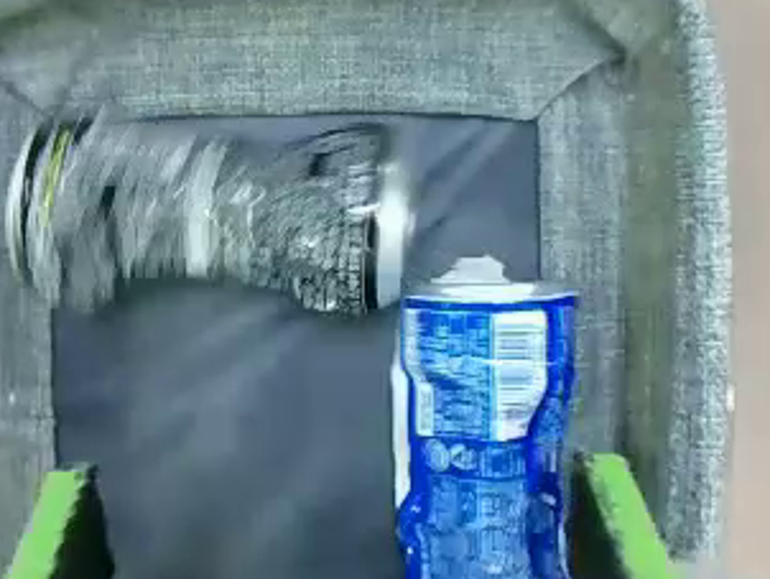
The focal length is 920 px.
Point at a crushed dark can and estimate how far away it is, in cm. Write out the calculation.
Position in the image: (205, 218)
Endpoints: (6, 209), (411, 213)
Apparent size = √((411 - 6)² + (213 - 209)²) = 405 px
Physical size ≈ 13.1 cm
Depth = focal length · physical size / apparent size = 920 · 13.1 / 405 = 29.8 cm
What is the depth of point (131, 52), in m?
0.290
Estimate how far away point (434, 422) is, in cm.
23.9
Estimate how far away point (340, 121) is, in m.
0.294
